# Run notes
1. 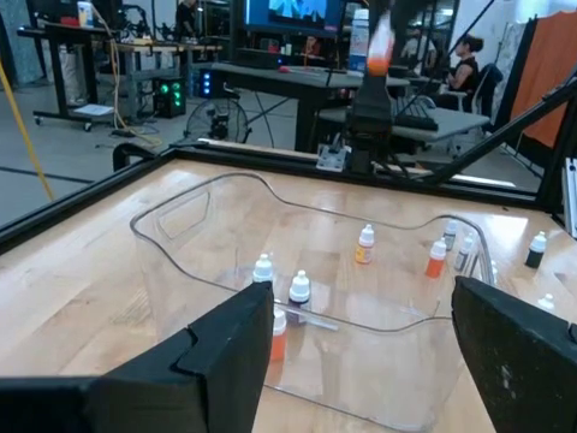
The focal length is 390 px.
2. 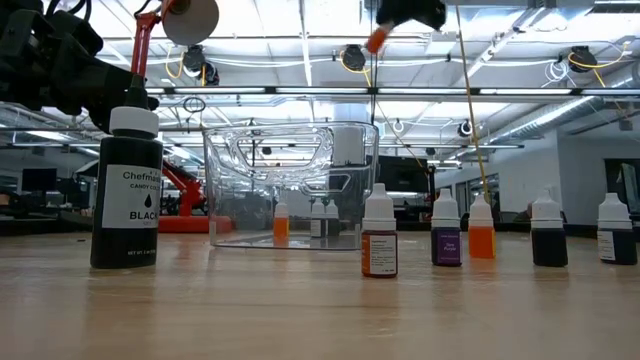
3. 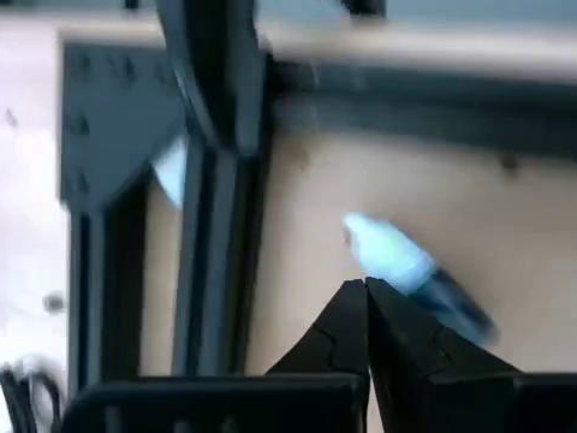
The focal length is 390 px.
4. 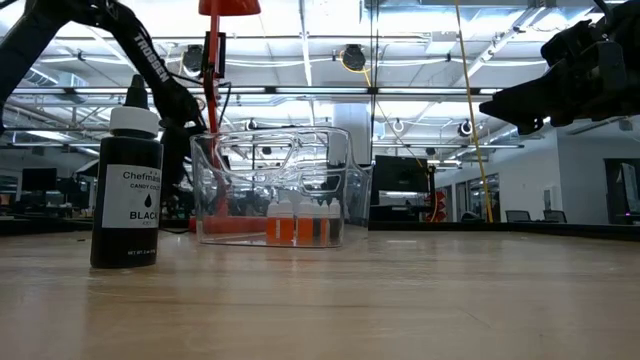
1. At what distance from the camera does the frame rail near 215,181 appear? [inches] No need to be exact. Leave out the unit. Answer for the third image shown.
5
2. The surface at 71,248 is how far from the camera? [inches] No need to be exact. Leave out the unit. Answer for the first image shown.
18
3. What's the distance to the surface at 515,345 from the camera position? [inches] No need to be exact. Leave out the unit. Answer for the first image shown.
3
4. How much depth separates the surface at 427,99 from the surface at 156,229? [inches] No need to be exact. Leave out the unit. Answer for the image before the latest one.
3
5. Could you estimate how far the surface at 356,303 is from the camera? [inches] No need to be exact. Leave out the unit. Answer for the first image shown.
16
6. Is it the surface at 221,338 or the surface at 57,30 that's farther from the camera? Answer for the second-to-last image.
surface at 57,30
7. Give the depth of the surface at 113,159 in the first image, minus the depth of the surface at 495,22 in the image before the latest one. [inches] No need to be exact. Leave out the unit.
25
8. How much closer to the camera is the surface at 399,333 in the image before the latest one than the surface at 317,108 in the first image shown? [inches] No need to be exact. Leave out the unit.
40
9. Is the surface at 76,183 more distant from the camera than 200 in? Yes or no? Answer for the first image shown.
no
